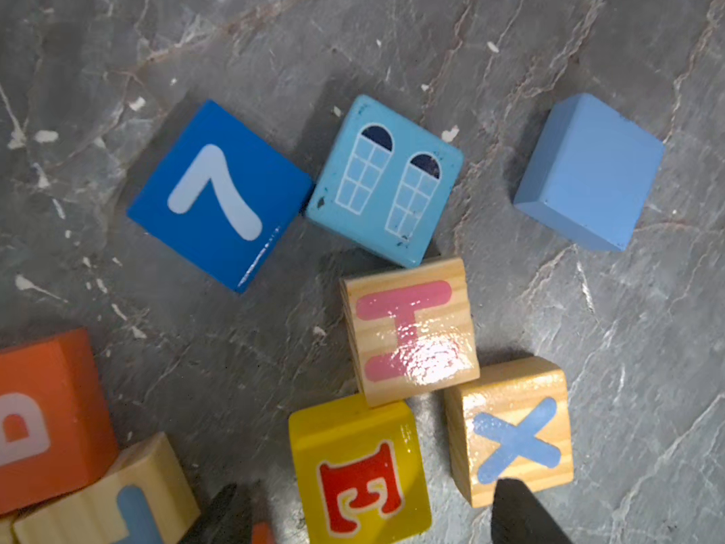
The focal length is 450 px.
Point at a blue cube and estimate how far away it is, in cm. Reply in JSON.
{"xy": [592, 169], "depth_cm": 11.8}
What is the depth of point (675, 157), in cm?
14.0
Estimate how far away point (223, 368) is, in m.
0.113
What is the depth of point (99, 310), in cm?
10.6
